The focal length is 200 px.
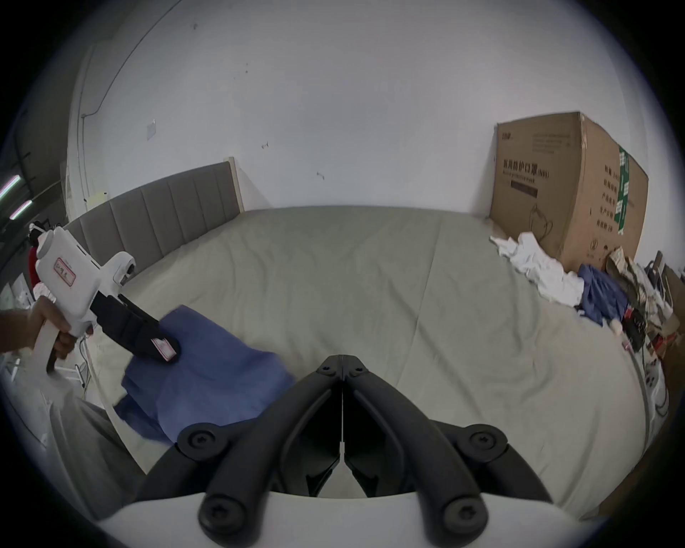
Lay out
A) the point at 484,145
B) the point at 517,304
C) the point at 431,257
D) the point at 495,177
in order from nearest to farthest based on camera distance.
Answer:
the point at 517,304, the point at 431,257, the point at 484,145, the point at 495,177

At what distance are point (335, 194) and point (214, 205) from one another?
2.307 ft

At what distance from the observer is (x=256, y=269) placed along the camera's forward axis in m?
0.507

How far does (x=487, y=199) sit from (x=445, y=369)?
3.307 ft

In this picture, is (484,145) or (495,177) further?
(495,177)

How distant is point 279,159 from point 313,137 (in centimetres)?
24.5

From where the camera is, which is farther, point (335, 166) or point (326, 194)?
point (326, 194)

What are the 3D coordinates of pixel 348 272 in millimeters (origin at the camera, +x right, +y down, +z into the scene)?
(15, -6, 469)

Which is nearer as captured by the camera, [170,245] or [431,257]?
[431,257]

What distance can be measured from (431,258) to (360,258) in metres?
0.190

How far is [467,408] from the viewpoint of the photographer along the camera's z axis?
0.186m

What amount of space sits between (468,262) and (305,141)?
98.5 cm

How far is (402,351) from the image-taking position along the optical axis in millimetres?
277

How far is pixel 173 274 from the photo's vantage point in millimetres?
532

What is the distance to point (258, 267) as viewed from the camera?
0.514 metres

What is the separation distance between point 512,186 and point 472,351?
78.9 cm

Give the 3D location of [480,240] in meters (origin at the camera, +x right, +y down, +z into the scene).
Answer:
(0.479, -0.118, 0.593)

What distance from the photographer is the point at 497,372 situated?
0.709ft

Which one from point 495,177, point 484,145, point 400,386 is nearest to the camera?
point 400,386

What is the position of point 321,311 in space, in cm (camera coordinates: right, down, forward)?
(-3.8, 6.6, 36.1)

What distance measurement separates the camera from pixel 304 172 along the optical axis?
1.031 metres

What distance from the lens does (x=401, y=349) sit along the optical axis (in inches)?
11.02

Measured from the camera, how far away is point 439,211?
0.903 m
